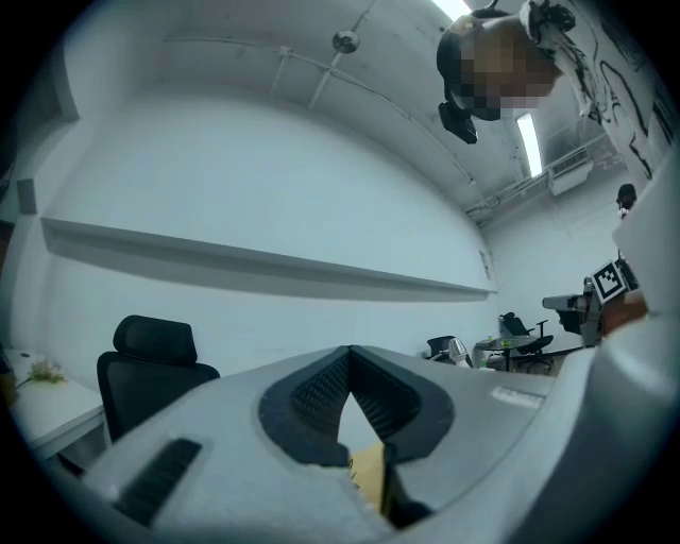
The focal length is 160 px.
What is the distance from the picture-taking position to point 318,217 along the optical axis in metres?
0.819

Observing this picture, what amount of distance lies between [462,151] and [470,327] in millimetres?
2448

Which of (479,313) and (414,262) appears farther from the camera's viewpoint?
(479,313)

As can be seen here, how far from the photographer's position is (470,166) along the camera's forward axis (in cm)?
186.6

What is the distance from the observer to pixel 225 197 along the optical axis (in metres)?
0.595

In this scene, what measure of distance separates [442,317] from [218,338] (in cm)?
173.4

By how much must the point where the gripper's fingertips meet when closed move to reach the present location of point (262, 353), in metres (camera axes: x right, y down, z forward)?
(-0.372, 0.323, 0.520)

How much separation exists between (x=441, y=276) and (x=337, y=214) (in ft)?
3.464

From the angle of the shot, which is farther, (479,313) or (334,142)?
(479,313)

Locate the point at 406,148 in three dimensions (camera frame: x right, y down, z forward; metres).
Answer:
(0.759, -1.482, 1.608)

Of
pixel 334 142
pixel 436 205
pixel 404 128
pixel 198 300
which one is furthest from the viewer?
pixel 436 205

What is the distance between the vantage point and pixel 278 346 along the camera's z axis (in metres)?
0.673

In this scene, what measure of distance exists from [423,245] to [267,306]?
1.246 meters

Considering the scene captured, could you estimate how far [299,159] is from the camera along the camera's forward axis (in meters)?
0.878

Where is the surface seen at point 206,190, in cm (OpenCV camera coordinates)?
(-62.3, -35.9, 55.3)

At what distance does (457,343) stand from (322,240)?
0.705 m

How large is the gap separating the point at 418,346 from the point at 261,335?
1.103 m

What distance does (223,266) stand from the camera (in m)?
0.648

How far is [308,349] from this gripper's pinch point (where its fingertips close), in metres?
0.738

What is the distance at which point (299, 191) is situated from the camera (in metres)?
0.804

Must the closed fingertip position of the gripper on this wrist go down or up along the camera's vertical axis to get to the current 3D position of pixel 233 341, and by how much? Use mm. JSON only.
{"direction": "down", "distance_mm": 259}

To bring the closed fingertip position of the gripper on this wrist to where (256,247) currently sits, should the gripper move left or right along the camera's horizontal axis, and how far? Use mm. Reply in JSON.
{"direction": "left", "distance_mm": 370}

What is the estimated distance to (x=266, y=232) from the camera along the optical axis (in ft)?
2.143

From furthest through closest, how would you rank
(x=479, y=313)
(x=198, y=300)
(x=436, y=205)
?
1. (x=479, y=313)
2. (x=436, y=205)
3. (x=198, y=300)

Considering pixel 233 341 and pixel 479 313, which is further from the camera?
pixel 479 313

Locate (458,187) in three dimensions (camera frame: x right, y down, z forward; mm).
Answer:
(1853, -1333, 2109)

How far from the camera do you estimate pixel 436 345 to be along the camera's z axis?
103.5cm
